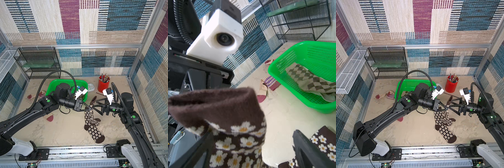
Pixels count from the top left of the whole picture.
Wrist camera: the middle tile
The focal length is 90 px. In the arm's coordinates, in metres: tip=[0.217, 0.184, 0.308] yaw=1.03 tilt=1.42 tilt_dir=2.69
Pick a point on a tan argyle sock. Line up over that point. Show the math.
Tan argyle sock: at (314, 81)
Going straight down, the gripper lands at: (260, 143)
Error right in the picture ≈ 0.153 m
Error up in the picture ≈ 0.281 m
Picture right, in the arm's axes = (cos(yaw), sin(yaw)) = (cos(1.03), sin(1.03)) = (0.515, 0.857)
Picture up, in the arm's axes = (-sin(yaw), cos(yaw)) = (-0.857, 0.515)
Move = error right · picture right + error up · picture up = 0.153 · (0.515, 0.857) + 0.281 · (-0.857, 0.515) = (-0.162, 0.276) m
Target = tip + move = (0.217, 0.184) + (-0.162, 0.276) = (0.055, 0.460) m
Length of the move = √((-0.162)² + 0.276²) = 0.320 m
Already lined up (within 0.02 m)? 0.320 ≥ 0.02, so no
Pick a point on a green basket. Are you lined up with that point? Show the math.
Green basket: at (324, 107)
Going straight down, the gripper lands at: (260, 143)
Error right in the picture ≈ 0.116 m
Error up in the picture ≈ 0.131 m
Picture right, in the arm's axes = (cos(yaw), sin(yaw)) = (cos(1.03), sin(1.03)) = (0.515, 0.857)
Picture up, in the arm's axes = (-sin(yaw), cos(yaw)) = (-0.857, 0.515)
Move = error right · picture right + error up · picture up = 0.116 · (0.515, 0.857) + 0.131 · (-0.857, 0.515) = (-0.053, 0.167) m
Target = tip + move = (0.217, 0.184) + (-0.053, 0.167) = (0.164, 0.351) m
Length of the move = √((-0.053)² + 0.167²) = 0.175 m
Lined up (within 0.02 m)? 0.175 ≥ 0.02, so no
